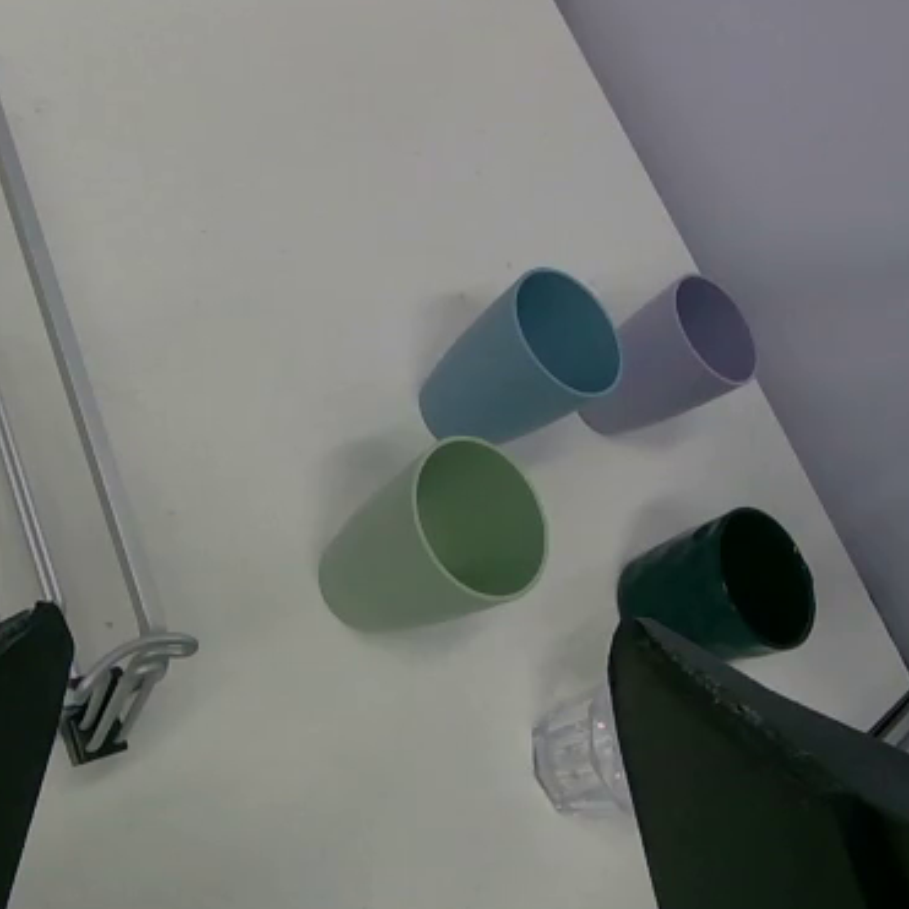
Question: To fix the centring error on the dish rack located at column 113, row 684, should the camera be rotated left or right?
Answer: Left

Question: From the camera's view, does the light blue cup add to the count of things on the gripper's left side?
Answer: No

